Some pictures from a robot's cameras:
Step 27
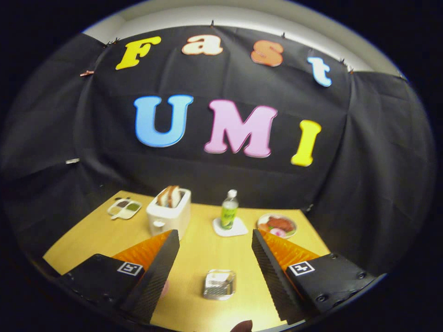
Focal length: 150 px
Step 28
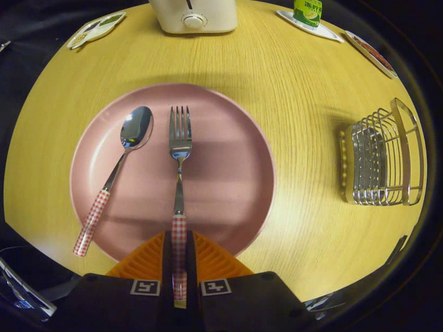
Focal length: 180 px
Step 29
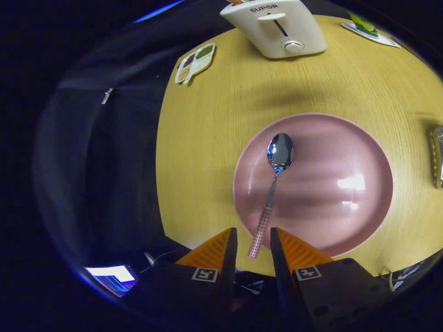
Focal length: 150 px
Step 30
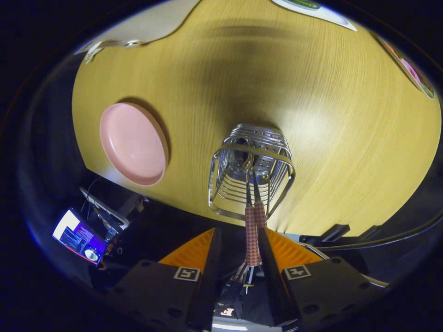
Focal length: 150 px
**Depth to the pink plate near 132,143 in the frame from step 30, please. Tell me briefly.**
It's 0.295 metres away.

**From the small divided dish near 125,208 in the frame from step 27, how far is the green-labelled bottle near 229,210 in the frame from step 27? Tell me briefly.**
The distance is about 0.550 metres.

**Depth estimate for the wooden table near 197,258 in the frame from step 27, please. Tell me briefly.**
Estimated at 0.431 metres.

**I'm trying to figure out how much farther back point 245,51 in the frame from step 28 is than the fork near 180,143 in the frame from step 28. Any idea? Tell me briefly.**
By about 0.038 metres.

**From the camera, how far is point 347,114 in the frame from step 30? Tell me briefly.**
It's about 0.136 metres away.

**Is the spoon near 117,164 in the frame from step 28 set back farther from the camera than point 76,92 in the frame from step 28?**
no

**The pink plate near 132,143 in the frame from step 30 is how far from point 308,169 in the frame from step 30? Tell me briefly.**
Somewhere around 0.352 metres.

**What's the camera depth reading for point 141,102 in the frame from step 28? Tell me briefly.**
The depth is 0.175 metres.

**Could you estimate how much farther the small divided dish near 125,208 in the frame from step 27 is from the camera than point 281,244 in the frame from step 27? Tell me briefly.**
The small divided dish near 125,208 in the frame from step 27 is 0.555 metres farther back.

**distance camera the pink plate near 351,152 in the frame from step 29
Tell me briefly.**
0.133 metres or so.

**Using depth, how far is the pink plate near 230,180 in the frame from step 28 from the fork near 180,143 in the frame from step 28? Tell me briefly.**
I'd say 0.064 metres.

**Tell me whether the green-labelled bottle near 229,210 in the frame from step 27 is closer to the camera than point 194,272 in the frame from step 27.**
no

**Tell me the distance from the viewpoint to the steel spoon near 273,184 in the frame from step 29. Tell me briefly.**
Its depth is about 0.203 metres.

